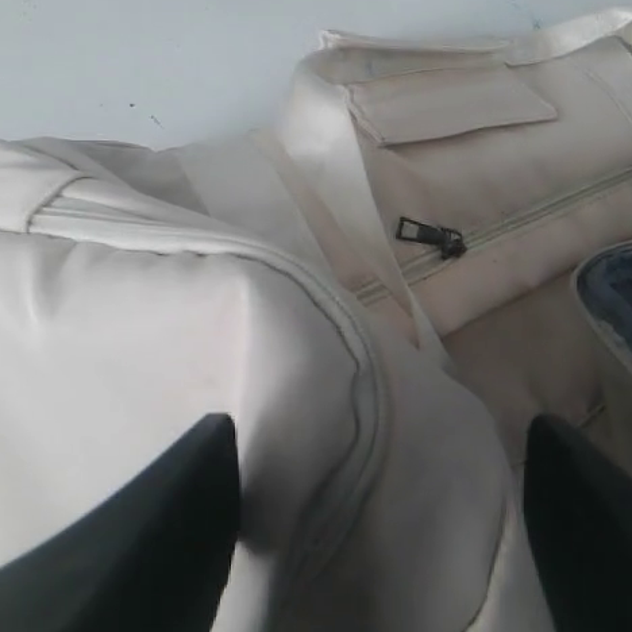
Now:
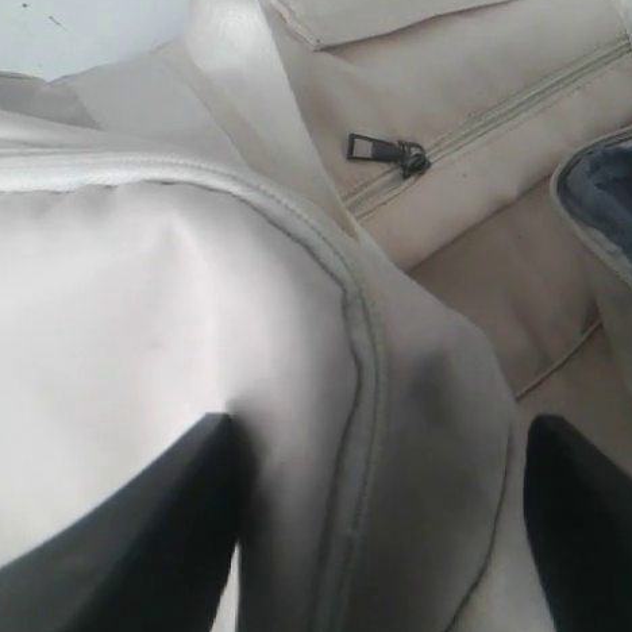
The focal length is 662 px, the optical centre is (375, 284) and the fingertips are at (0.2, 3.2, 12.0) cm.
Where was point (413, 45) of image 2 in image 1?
[461, 150]
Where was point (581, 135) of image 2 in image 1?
[598, 238]
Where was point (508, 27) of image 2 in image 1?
[542, 143]
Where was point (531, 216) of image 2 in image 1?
[552, 304]
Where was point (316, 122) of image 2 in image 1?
[380, 205]
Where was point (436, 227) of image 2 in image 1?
[468, 303]
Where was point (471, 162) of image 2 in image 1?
[502, 251]
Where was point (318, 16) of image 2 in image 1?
[384, 119]
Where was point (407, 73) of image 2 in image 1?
[453, 172]
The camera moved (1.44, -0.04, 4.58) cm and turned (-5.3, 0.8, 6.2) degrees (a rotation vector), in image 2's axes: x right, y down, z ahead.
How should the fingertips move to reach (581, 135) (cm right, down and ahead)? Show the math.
Match in image 1: (598, 238)
Lens distortion: small
Without the rotation = (598, 238) rotated by (5.3, -0.8, -6.2) degrees = (581, 153)
Disparity in y = 153 - 135 = 18 px
Pixels from centre = 153 - 284 = -131 px
Depth = (focal length * move down - pixels from centre * move ahead) / disparity = (662 * (-0.04) - (-131) * 4.58) / 18 = (-26.48 - (-599.98)) / 18 = 573.5 / 18 = 31.9 cm
Right of the camera = (x - centre x) * depth / focal length = (581 - 375) * 31.9 / 662 = 9.9 cm
Down from the camera = (y - centre y) * depth / focal length = (135 - 284) * 31.9 / 662 = -7.2 cm
From the fingertips = (right, down, depth) - fingertips = (9.9, -7.2, 31.9) - (0.2, 3.2, 12.0) = (9.7, -10.4, 19.9) cm
Between the fingers? no
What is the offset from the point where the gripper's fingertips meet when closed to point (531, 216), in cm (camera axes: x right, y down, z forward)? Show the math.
Match in image 1: (552, 304)
Lens distortion: small
Without the rotation = (552, 304) rotated by (5.3, -0.8, -6.2) degrees = (540, 224)
Disparity in x = 540 - 531 = 9 px, too small to triangulate
Estimated depth: about 28.6 cm
Right of the camera = (x - centre x) * depth / focal length = (531 - 375) * 28.6 / 662 = 6.7 cm
Down from the camera = (y - centre y) * depth / focal length = (216 - 284) * 28.6 / 662 = -2.9 cm
From the fingertips = (right, down, depth) - fingertips = (6.7, -2.9, 28.6) - (0.2, 3.2, 12.0) = (6.5, -6.1, 16.6) cm
Between the fingers? no
